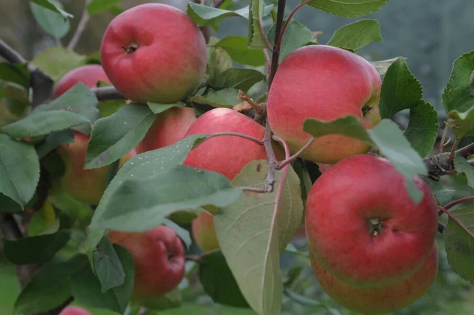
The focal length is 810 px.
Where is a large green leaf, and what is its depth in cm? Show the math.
Position in the image: (117, 134)
Endpoints: (84, 167), (148, 107)
Apparent span = sqrt((148 - 84)**2 + (167 - 107)**2) = 88 px
Real span ~ 6.1 cm
Depth = focal length * real span / apparent span = 810 * 6.1 / 88 = 56.1 cm
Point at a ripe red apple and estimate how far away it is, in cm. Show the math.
Position in the image: (368, 222)
Endpoints: (317, 179), (421, 264)
Apparent span = sqrt((421 - 317)**2 + (264 - 179)**2) = 134 px
Real span ~ 7.3 cm
Depth = focal length * real span / apparent span = 810 * 7.3 / 134 = 44.1 cm
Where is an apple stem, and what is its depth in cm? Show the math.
Position in the image: (236, 135)
Endpoints: (207, 135), (262, 142)
Apparent span = sqrt((262 - 207)**2 + (142 - 135)**2) = 55 px
Real span ~ 3.4 cm
Depth = focal length * real span / apparent span = 810 * 3.4 / 55 = 50.1 cm
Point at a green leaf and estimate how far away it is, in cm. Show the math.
Position in the image: (164, 197)
Endpoints: (103, 213), (227, 181)
Apparent span = sqrt((227 - 103)**2 + (213 - 181)**2) = 128 px
Real span ~ 6.5 cm
Depth = focal length * real span / apparent span = 810 * 6.5 / 128 = 41.1 cm
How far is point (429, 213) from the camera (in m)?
0.444
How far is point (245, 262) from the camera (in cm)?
42.1
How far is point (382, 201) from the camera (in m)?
0.435
